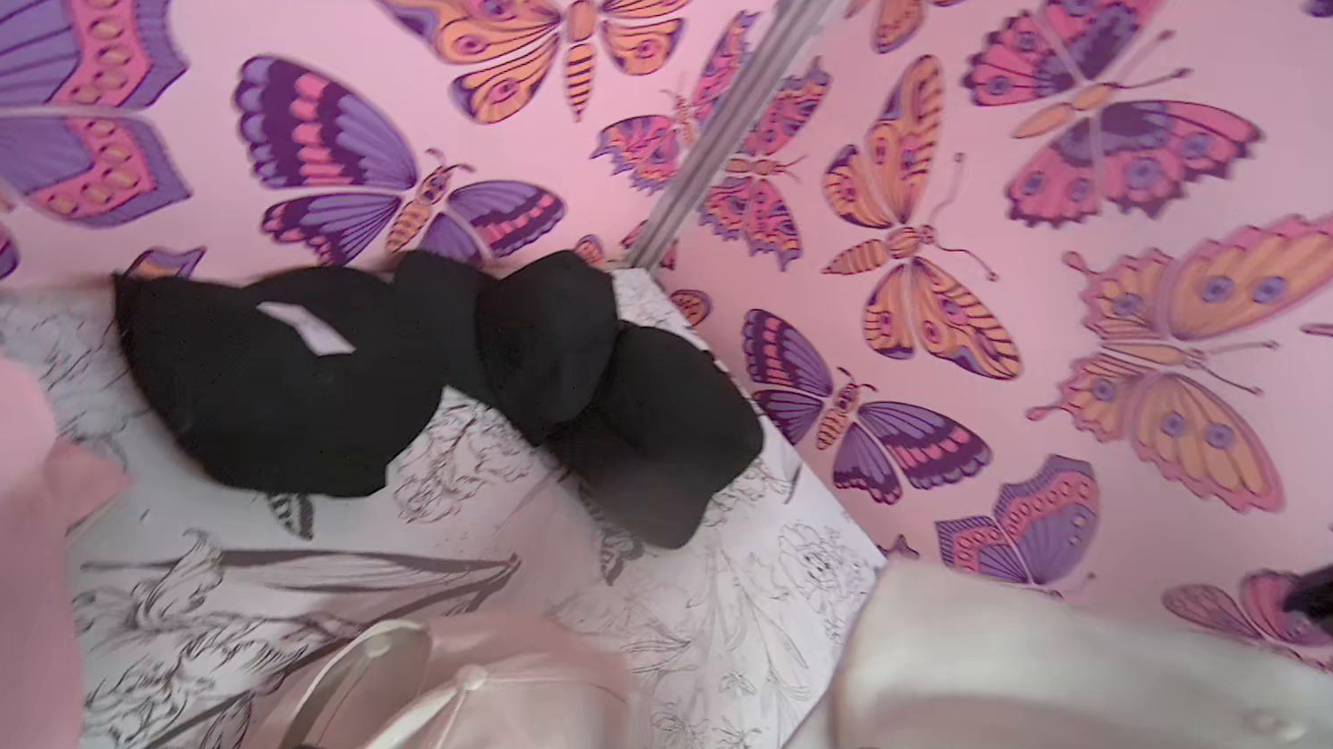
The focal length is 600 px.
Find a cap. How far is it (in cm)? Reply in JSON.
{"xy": [285, 372], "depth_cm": 35.6}
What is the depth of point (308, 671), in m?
0.327
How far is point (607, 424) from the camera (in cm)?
55.8
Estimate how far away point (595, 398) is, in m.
0.563
